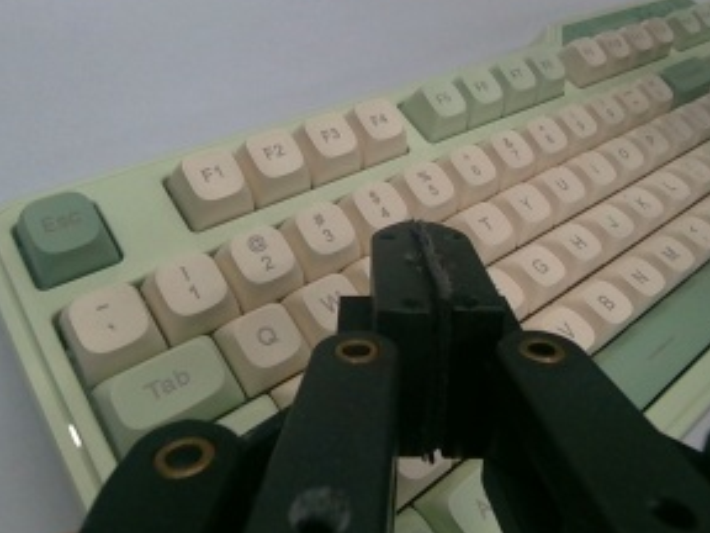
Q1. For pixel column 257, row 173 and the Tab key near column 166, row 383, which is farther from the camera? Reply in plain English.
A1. Out of pixel column 257, row 173 and the Tab key near column 166, row 383, the one further from the camera is pixel column 257, row 173.

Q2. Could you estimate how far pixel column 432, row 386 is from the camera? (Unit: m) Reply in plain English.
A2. The z-distance from the camera to pixel column 432, row 386 is 0.079 metres.

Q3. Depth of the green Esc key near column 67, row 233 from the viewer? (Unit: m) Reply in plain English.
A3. Seen from the camera, the green Esc key near column 67, row 233 lies at a depth of 0.121 metres.

